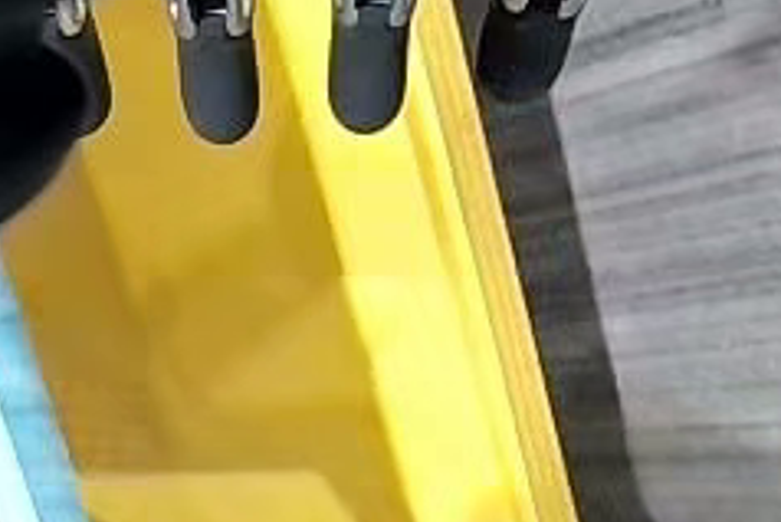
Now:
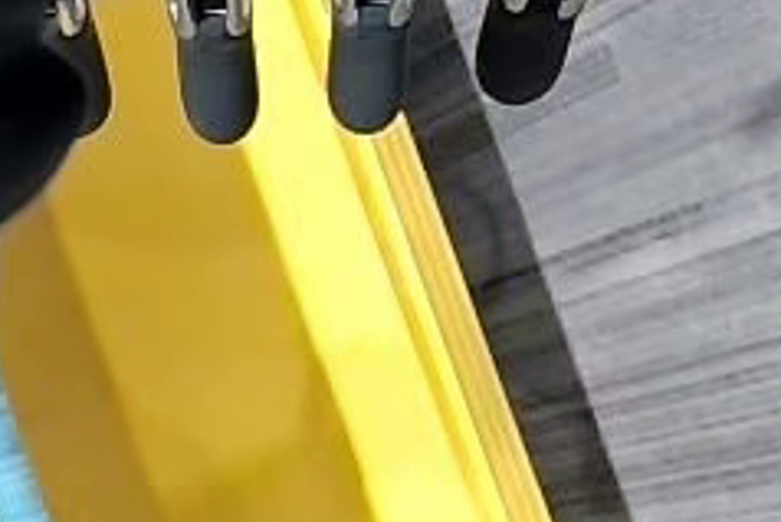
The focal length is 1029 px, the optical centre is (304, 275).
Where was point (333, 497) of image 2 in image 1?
[305, 278]
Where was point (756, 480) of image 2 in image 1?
[733, 292]
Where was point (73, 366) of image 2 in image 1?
hidden
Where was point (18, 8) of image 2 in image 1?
on the gripper
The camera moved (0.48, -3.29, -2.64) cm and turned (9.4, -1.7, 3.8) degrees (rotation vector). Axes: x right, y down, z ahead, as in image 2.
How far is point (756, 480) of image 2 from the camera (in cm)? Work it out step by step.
Match in image 1: (733, 292)
Lens distortion: small
Without the rotation = (733, 292) rotated by (-9.4, 1.7, -3.8) degrees = (782, 434)
Parallax in y = 434 − 480 = -46 px
Pixels from centre = 434 − 275 = 159 px
Depth = (focal length × move down − pixels from centre × move ahead) ÷ parallax = (1029 × (-3.29) − 159 × (-2.64)) ÷ (-46) = (-3385.41 − (-419.76)) ÷ (-46) = -2965.65 ÷ (-46) = 64.5 cm
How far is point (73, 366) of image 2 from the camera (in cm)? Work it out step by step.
Match in image 1: hidden, so can't triangulate
Estimated depth ≈ 75.7 cm
